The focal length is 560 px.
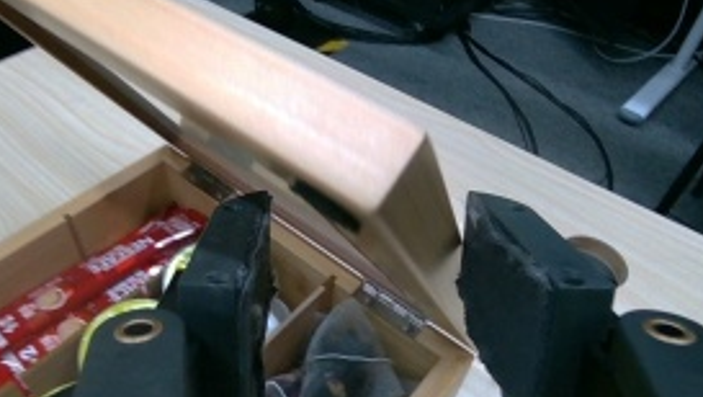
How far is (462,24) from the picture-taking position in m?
1.93

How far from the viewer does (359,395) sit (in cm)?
26.8

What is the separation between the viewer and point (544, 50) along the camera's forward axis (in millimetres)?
1903

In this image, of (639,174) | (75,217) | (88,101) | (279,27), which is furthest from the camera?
(279,27)

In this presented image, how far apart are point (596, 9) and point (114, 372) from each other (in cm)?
197.2

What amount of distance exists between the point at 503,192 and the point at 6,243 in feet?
1.18

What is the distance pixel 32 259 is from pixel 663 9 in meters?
2.08

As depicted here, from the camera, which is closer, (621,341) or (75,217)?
(621,341)

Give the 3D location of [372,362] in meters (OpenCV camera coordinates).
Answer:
(0.009, 0.078, 0.267)

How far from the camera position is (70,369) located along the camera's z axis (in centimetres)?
26.1

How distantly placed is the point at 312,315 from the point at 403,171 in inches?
9.00

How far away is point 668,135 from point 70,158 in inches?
64.36

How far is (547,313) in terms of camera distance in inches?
2.78

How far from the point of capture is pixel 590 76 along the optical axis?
5.950ft

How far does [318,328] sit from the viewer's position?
0.975ft

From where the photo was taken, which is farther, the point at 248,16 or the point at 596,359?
the point at 248,16

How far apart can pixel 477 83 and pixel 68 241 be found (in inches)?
61.31

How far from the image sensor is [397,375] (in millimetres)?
293

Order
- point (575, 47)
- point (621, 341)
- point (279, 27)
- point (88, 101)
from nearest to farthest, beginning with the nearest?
point (621, 341) < point (88, 101) < point (279, 27) < point (575, 47)

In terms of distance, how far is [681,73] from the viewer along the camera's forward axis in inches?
70.65

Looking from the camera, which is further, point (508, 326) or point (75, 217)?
point (75, 217)

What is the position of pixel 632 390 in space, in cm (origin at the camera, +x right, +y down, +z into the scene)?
(3.0, 2.1, 6.1)

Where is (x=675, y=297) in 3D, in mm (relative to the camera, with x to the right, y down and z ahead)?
(226, 69, 404)
